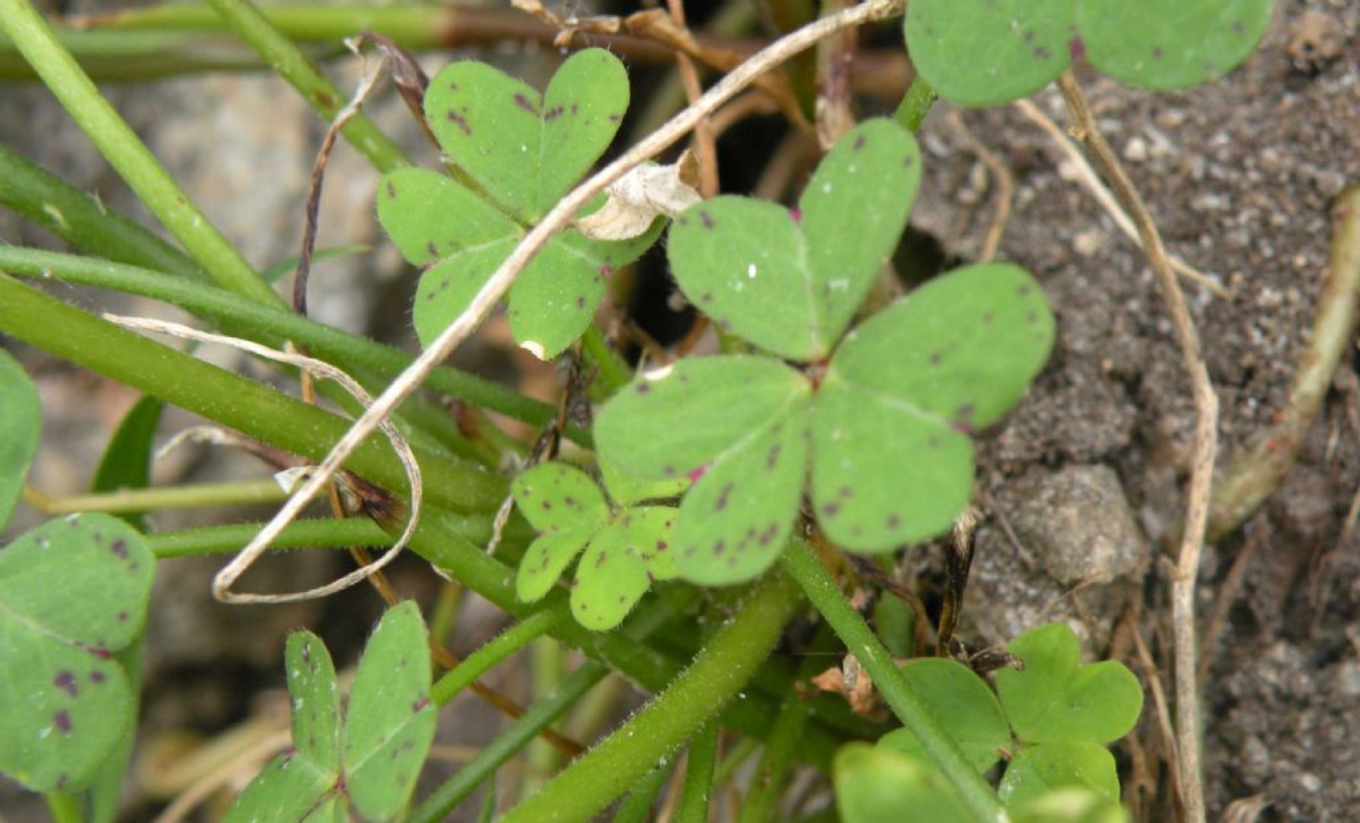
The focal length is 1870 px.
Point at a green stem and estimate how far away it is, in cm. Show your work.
Position in the image: (165, 498)
Opposite edges: (35, 503), (284, 493)
Size in pixels = sqrt((284 - 35)^2 + (503 - 493)^2) = 249 px
Real size: about 2.2 cm
Distance from the camera = focal length * real size / size in pixels = 1870 * 2.2 / 249 = 16.5 cm
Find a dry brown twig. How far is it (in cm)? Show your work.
Position in the image: (1108, 198)
Opposite edges: (1018, 102), (1219, 295)
Size in pixels = sqrt((1219 - 1018)^2 + (295 - 102)^2) = 279 px
Real size: about 2.3 cm
Distance from the camera = focal length * real size / size in pixels = 1870 * 2.3 / 279 = 15.4 cm
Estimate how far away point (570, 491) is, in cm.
13.5
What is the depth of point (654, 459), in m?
0.112
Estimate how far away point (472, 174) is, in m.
0.133
